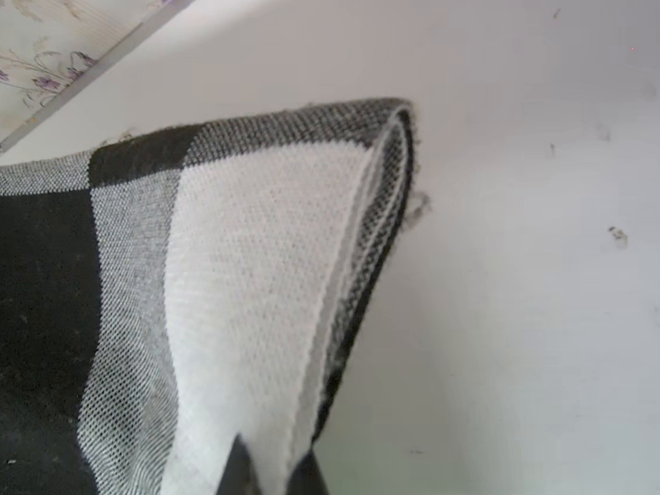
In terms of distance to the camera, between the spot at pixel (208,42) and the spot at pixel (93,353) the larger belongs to the spot at pixel (208,42).
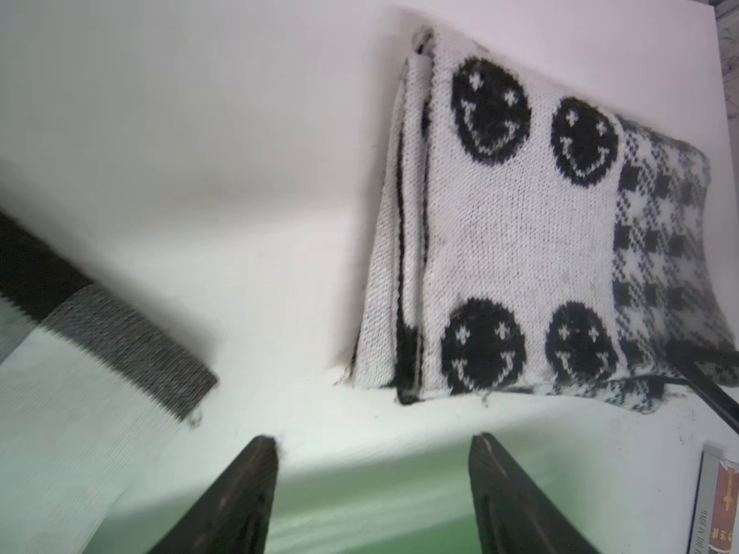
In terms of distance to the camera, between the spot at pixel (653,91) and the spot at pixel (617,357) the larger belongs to the spot at pixel (653,91).
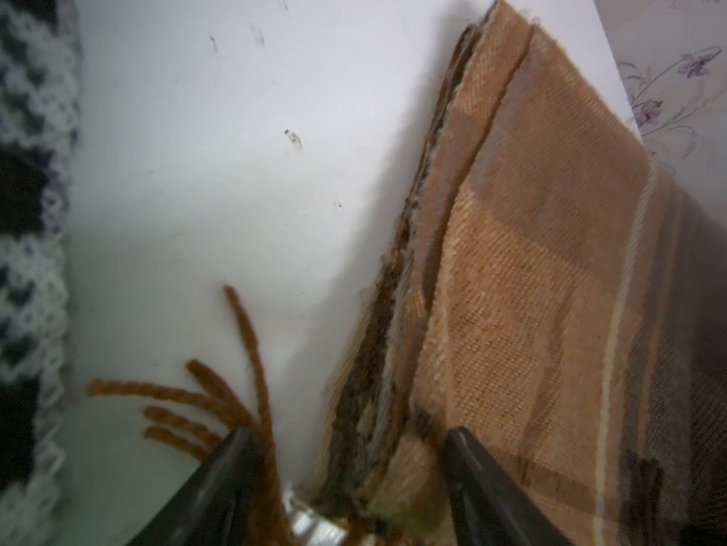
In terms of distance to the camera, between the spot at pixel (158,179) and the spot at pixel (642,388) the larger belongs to the spot at pixel (642,388).
